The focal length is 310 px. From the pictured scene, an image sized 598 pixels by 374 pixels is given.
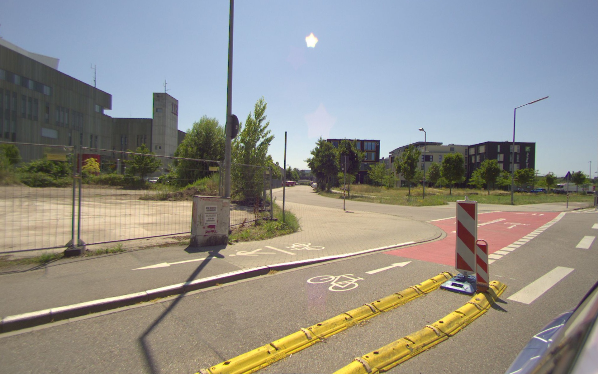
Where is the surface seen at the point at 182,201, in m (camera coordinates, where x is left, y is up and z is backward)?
(7.42, -1.12, -20.33)

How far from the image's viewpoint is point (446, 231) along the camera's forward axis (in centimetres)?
1082

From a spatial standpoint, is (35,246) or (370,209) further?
(370,209)

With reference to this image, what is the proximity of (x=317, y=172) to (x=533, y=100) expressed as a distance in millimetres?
32096

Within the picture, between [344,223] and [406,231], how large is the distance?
94.9 inches

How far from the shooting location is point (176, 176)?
38.0 metres

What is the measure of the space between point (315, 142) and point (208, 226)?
49700mm

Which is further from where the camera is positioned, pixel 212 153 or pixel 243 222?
pixel 212 153

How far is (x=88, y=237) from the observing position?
25.3ft

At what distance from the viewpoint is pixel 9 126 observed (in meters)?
56.8

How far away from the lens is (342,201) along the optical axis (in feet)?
83.9

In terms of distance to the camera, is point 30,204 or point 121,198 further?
point 121,198

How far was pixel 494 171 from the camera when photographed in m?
56.3

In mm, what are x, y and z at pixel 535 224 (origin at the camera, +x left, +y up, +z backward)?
(-9785, -1620, -12583)

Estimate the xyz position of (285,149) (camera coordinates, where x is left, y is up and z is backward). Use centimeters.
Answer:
(34, 116, -1107)

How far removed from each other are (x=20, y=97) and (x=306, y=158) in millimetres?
55542

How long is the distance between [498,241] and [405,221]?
4625mm

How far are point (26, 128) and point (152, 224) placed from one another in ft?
230

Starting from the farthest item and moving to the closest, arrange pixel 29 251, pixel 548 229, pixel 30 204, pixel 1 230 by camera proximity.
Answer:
1. pixel 30 204
2. pixel 548 229
3. pixel 1 230
4. pixel 29 251

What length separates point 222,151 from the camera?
38370 millimetres

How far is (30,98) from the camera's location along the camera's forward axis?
60.9 metres

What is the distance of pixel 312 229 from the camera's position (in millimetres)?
10106

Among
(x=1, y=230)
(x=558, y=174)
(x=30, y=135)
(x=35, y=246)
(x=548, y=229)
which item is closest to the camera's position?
(x=35, y=246)
